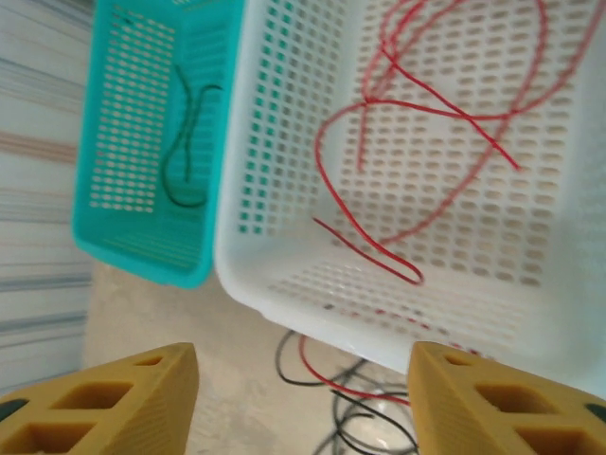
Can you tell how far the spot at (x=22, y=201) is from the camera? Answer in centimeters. 60.1 cm
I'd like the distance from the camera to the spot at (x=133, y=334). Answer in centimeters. 55.7 cm
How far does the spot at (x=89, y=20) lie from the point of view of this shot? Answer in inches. 24.8 in
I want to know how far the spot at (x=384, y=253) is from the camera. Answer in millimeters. 320 mm
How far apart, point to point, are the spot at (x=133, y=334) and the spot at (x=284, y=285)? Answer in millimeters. 377 mm
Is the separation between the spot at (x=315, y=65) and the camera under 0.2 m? no
